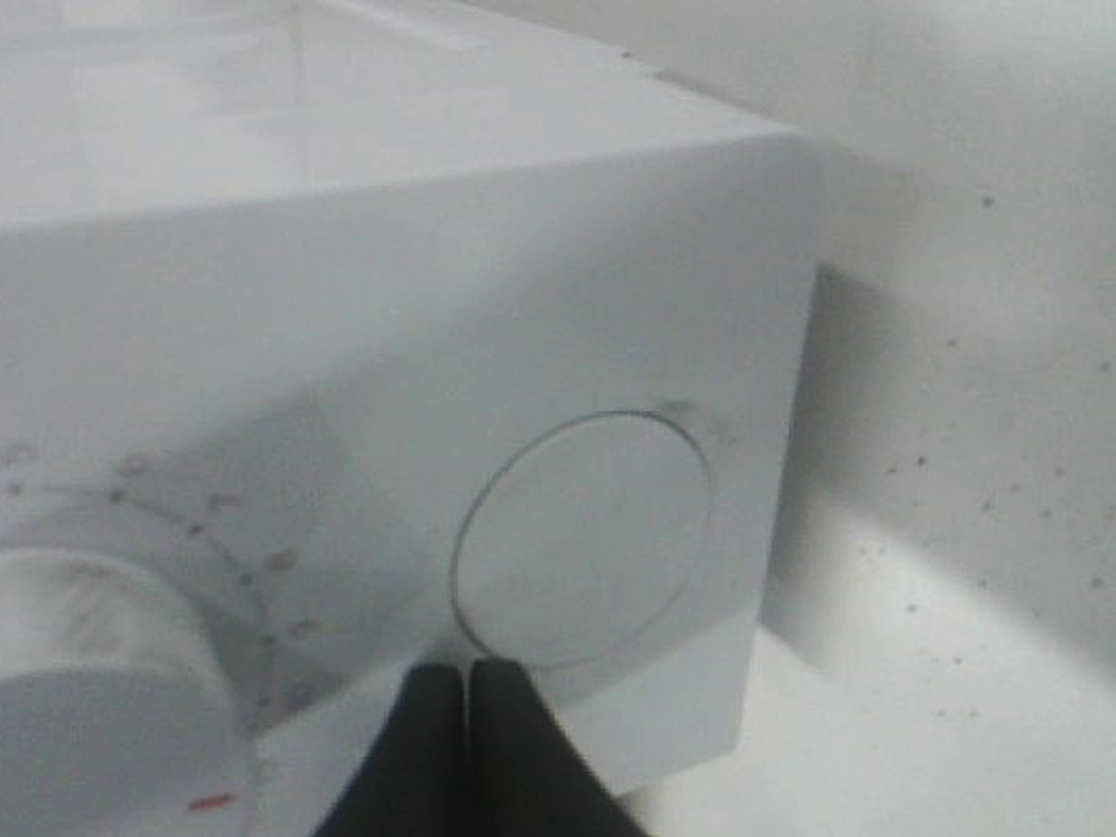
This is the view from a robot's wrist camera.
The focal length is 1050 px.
To grasp the round flat button at (591, 536), the gripper must open about 3.4 centimeters.
For the dial at (22, 768) versus the round flat button at (591, 536), the deeper object is the round flat button.
The direct distance between the round flat button at (591, 536) and the dial at (22, 768) works out to 6.5 centimeters.
